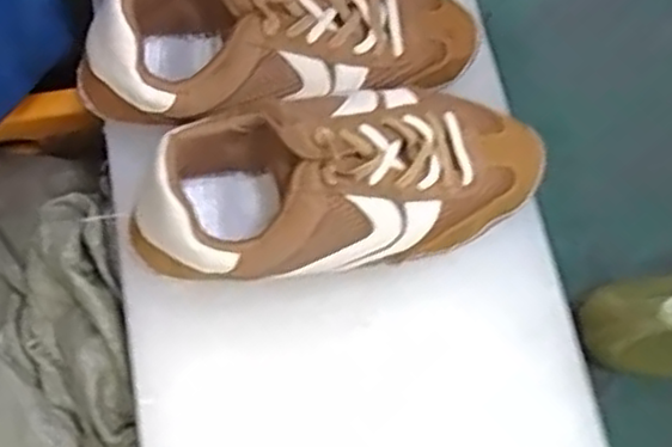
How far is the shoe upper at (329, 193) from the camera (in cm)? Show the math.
Opposite edges: (133, 207), (545, 156)
Actual span ~ 22.2 cm
Apparent span = sqrt((545 - 133)**2 + (207 - 156)**2) = 415 px
Focal length ~ 800 px
Depth = focal length * actual span / apparent span = 800 * 22.2 / 415 = 42.8 cm
